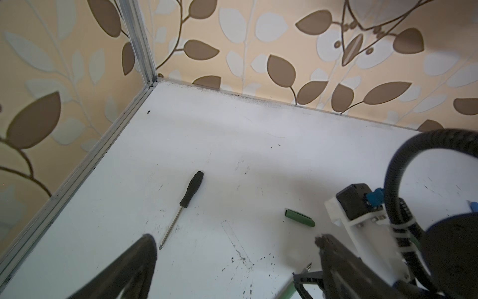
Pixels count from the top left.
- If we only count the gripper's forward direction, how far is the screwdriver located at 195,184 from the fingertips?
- about 8.3 inches
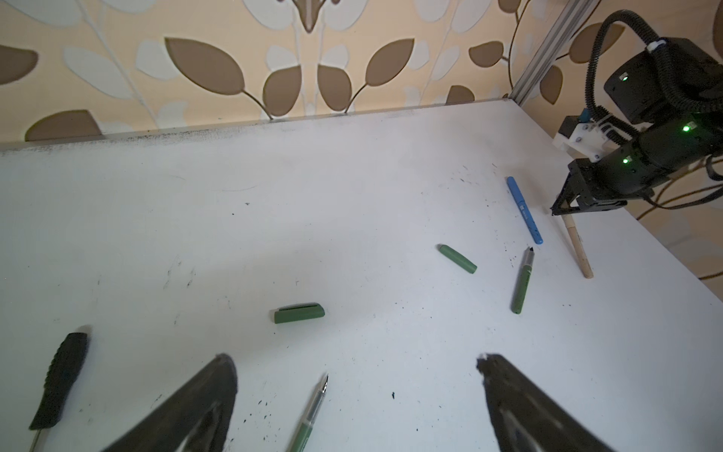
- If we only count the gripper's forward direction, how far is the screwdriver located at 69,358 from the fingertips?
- about 4.1 inches
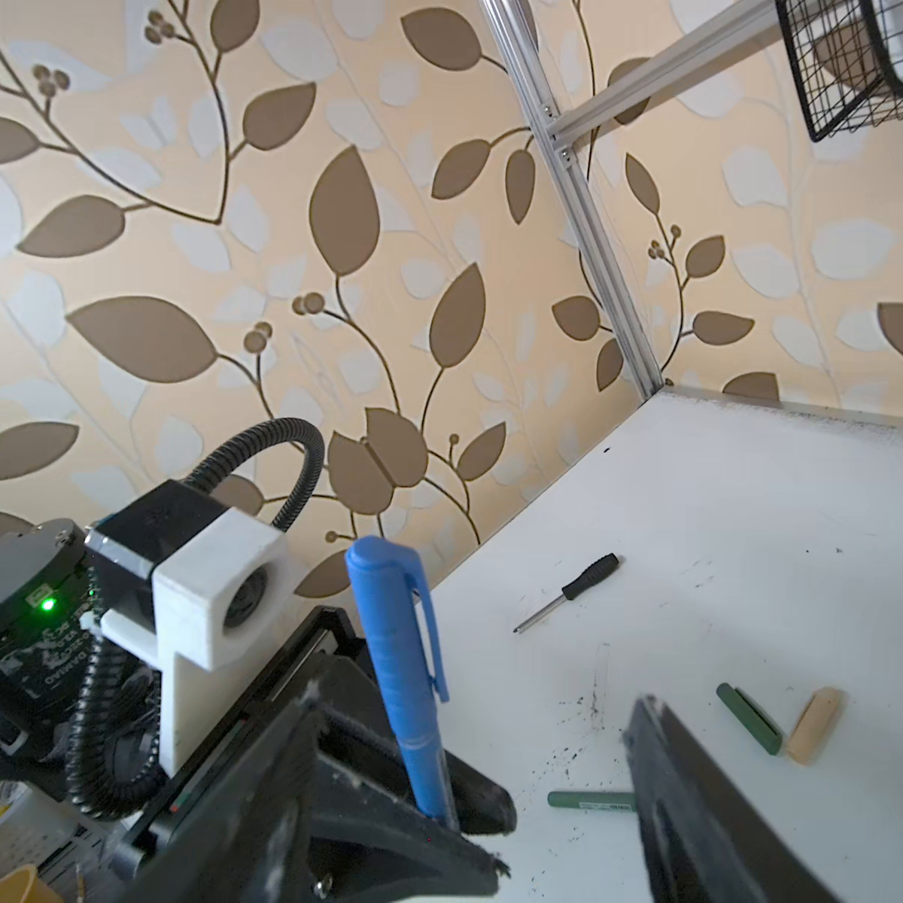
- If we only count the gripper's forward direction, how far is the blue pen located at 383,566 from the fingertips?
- about 1.2 inches
